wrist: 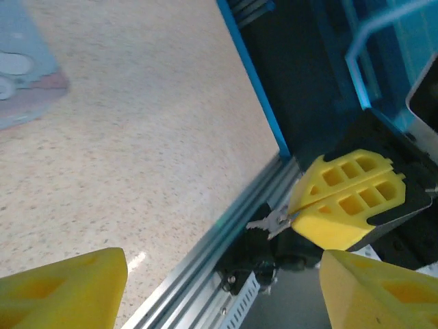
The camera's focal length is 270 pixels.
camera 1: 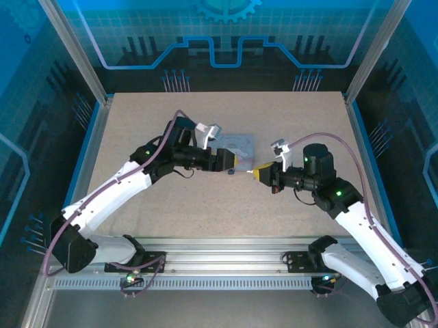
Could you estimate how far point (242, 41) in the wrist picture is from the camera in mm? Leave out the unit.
671
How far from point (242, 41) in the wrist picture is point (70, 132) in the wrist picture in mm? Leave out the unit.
505
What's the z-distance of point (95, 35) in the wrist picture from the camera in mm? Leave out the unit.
367
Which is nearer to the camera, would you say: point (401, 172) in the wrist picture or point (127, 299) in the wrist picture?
point (401, 172) in the wrist picture
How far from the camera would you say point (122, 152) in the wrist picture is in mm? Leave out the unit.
364
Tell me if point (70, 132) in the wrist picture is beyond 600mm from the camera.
No
